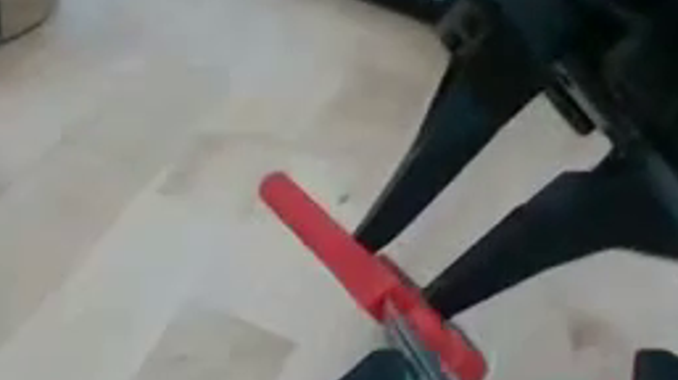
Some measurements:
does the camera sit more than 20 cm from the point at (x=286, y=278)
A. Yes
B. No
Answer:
A
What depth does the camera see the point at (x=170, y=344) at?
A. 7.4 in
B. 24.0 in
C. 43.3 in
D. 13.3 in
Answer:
D
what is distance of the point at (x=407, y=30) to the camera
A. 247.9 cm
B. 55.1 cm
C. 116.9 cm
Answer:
B
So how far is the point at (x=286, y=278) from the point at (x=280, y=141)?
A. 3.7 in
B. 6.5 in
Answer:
A
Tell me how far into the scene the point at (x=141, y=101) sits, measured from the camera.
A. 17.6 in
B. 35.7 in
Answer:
A
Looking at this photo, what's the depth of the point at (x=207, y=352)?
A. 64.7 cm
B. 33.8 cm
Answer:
B
